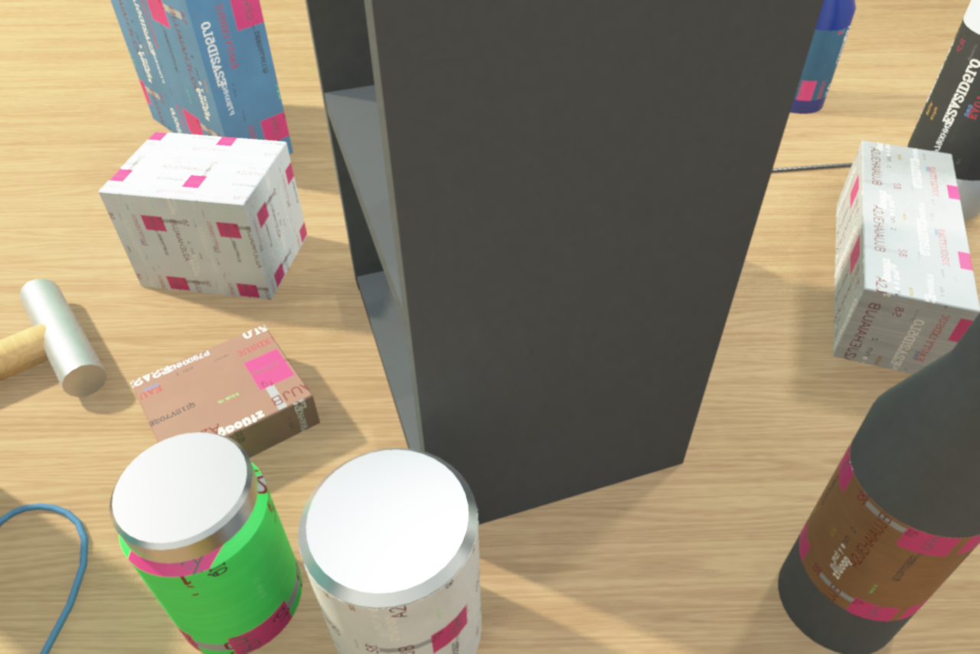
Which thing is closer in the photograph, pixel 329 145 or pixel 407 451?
pixel 407 451

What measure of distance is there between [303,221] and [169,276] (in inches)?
4.44

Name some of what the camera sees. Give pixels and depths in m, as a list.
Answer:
- jar [208,541]: 0.298 m

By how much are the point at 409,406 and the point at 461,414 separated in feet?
0.413

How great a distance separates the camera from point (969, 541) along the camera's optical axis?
288mm

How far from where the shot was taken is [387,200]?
369 millimetres

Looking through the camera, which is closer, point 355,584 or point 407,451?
point 355,584

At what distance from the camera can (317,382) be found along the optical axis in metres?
0.498

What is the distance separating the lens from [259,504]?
32.4 centimetres

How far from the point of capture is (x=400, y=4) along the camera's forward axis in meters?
0.209

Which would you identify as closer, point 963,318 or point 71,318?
point 963,318

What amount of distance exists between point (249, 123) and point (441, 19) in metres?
0.496

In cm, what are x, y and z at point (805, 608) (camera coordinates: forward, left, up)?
(36.4, -15.7, -14.0)

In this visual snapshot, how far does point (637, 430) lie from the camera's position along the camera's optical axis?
1.330 feet

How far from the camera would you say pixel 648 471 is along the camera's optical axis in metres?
0.441

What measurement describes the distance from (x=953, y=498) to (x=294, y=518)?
32.7cm

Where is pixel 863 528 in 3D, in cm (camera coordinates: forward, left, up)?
(30.8, -15.7, -8.5)

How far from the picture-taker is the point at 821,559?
0.341m
